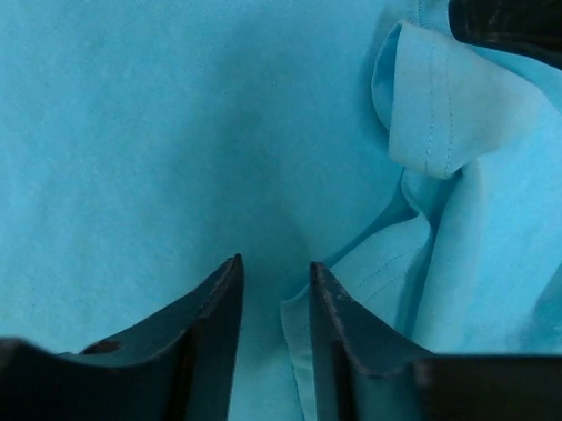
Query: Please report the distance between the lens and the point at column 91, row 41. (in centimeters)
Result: 14.0 cm.
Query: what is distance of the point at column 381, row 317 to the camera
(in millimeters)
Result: 166 mm.
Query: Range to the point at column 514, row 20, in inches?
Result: 4.4 in.
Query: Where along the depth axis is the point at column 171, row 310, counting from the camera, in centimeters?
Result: 9.7 cm.
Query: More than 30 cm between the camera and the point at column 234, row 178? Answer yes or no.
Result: No.
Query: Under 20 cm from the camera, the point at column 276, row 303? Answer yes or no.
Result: Yes.
